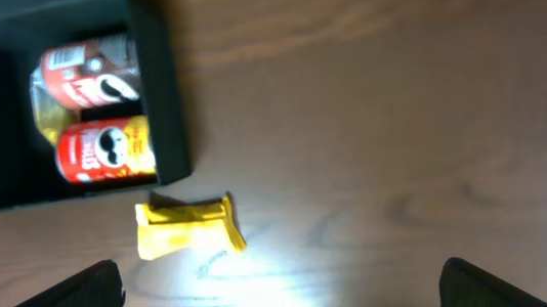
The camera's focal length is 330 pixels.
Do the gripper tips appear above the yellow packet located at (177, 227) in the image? no
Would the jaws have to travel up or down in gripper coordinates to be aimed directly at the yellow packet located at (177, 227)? down
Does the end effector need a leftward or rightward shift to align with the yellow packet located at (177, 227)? left
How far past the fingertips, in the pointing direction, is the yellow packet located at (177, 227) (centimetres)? 22.5
